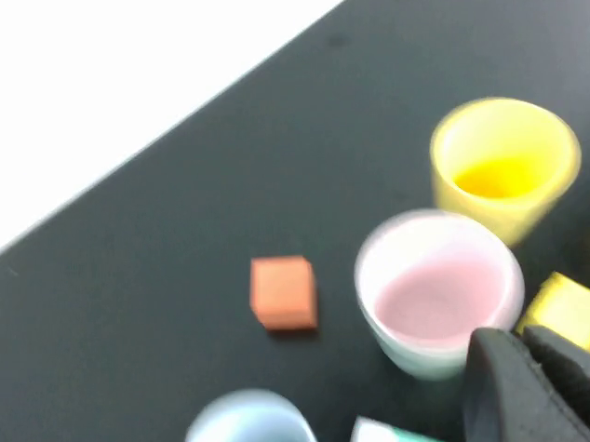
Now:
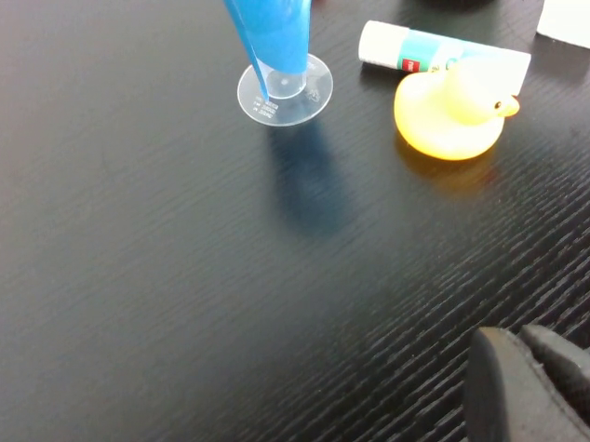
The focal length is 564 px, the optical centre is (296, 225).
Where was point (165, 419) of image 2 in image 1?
out of view
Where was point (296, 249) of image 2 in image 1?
out of view
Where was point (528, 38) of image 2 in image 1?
hidden
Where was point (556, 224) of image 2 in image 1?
out of view
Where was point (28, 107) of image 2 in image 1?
out of view
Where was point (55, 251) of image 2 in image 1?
out of view
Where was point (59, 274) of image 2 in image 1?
out of view
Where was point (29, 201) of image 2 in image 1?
out of view
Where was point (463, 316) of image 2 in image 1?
out of view
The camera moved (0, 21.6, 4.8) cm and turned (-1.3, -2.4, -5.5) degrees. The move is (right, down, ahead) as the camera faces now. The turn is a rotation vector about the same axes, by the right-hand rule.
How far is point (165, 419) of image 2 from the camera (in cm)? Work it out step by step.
Same point in image 1: out of view, so can't triangulate
Estimated depth ≈ 22.5 cm
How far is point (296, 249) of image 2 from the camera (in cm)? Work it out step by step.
Same point in image 1: out of view, so can't triangulate
Estimated depth ≈ 25.8 cm
